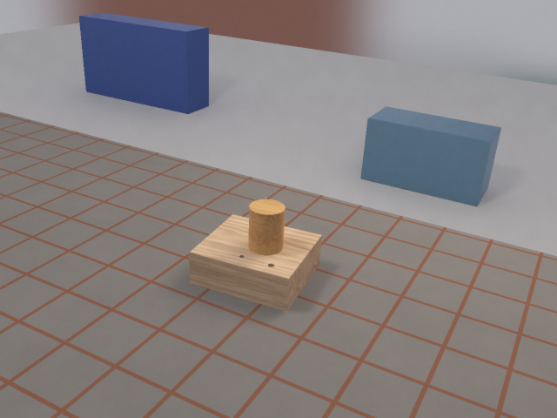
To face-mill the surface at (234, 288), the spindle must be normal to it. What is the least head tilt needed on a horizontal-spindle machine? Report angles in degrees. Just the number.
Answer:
0
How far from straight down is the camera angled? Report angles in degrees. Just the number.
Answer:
64
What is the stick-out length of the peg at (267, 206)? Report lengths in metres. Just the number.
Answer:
0.047
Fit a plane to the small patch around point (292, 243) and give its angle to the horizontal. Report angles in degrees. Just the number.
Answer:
0
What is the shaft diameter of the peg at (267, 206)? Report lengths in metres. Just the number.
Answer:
0.037
